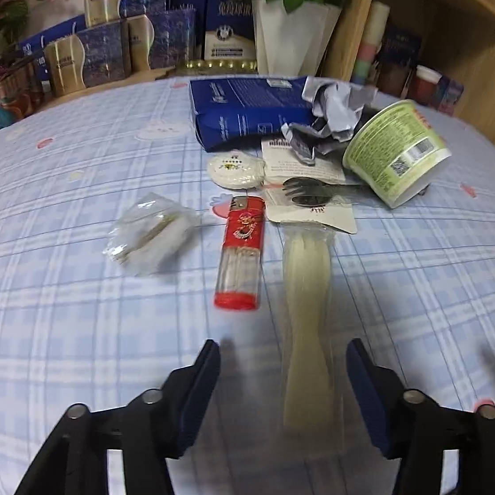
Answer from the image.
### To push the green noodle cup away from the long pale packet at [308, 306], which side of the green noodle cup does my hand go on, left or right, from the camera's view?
left

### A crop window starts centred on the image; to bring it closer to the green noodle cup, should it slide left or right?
right

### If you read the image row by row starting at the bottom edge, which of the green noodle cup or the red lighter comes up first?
the red lighter

